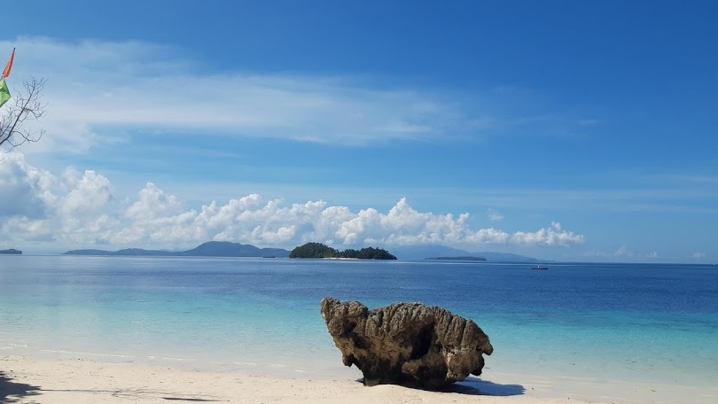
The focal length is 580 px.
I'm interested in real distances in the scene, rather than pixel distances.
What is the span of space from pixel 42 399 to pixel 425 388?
758 centimetres

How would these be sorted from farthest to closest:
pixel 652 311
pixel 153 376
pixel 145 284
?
pixel 145 284 > pixel 652 311 > pixel 153 376

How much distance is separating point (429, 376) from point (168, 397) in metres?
5.47

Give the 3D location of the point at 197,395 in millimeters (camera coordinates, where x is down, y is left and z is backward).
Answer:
(3842, 3198, -11412)

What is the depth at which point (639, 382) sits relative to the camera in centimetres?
1423

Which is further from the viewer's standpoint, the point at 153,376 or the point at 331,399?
the point at 153,376

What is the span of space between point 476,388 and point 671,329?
1689 cm

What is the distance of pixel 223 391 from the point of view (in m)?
11.9

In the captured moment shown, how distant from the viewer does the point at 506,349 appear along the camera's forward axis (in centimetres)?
1908

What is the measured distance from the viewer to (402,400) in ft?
37.0

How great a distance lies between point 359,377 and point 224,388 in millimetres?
3602

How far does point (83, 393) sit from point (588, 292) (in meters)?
50.8

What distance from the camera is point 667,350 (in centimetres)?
1926

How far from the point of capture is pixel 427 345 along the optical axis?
1311 centimetres

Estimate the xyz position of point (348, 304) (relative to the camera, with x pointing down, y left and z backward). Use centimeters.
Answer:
(238, 23, -1337)

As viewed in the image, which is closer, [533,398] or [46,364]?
[533,398]

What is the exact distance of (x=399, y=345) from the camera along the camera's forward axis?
41.9 ft

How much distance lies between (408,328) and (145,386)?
225 inches

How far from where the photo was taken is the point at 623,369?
625 inches

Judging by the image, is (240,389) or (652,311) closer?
(240,389)

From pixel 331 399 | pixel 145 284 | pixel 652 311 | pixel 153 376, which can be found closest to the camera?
pixel 331 399

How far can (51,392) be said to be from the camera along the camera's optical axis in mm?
11054

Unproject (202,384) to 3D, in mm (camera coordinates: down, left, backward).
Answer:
(4001, 3424, -12637)
